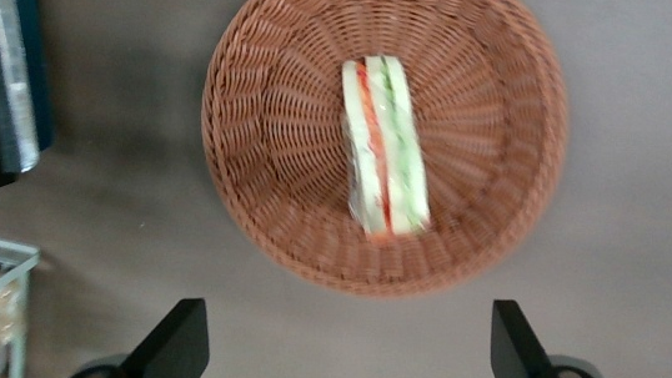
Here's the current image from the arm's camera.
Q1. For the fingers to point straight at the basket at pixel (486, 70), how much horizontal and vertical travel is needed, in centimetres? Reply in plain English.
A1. That's 9.8 cm right and 7.8 cm up.

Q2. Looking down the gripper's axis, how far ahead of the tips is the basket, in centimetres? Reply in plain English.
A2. It's 27.2 cm.

